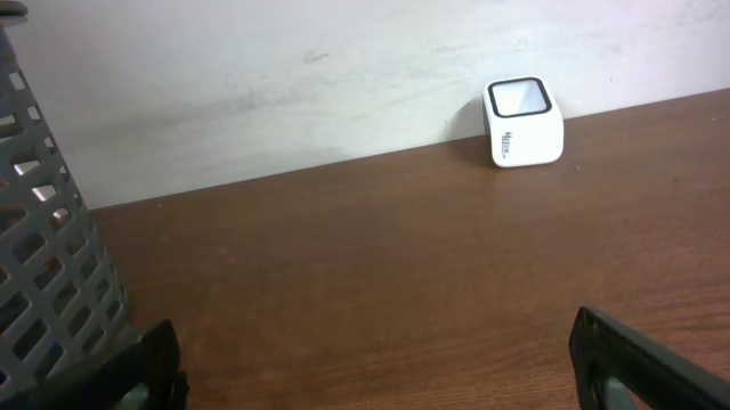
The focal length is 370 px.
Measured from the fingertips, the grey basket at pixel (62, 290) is 26.6 cm away.
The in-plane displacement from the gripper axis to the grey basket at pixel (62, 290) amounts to 21.1 cm left and 9.4 cm down.
